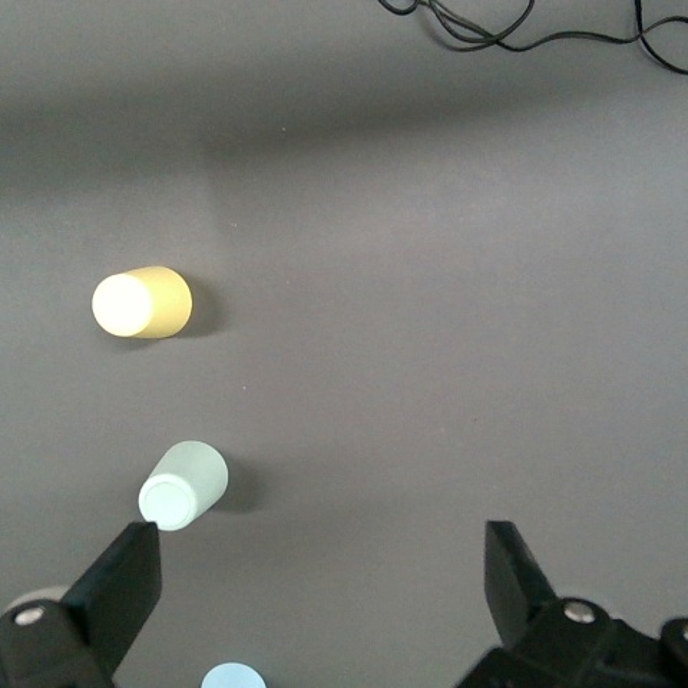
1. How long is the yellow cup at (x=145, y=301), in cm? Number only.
9.9
